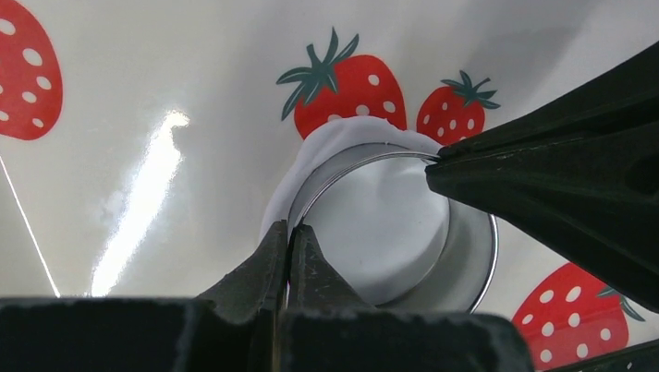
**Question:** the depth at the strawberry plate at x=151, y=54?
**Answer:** 14.4 cm, roughly.

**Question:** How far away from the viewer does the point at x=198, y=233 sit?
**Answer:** Depth: 16.5 cm.

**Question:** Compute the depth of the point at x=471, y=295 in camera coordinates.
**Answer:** Its depth is about 17.0 cm.

